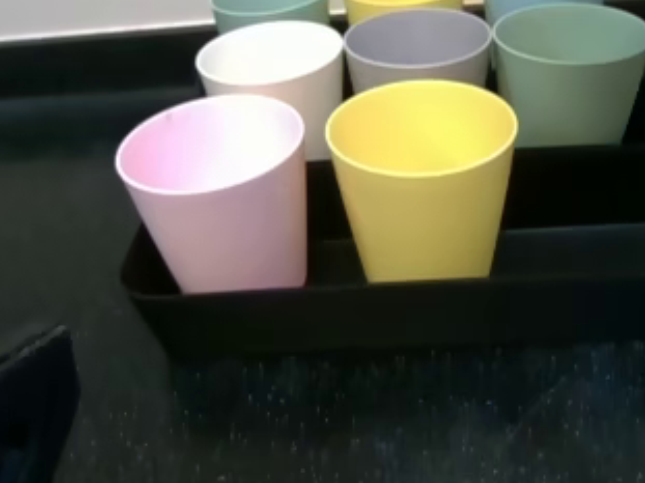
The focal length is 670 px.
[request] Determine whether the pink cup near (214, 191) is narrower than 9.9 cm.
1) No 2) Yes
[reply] 2
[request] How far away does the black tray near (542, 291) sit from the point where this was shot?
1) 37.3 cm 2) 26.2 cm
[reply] 2
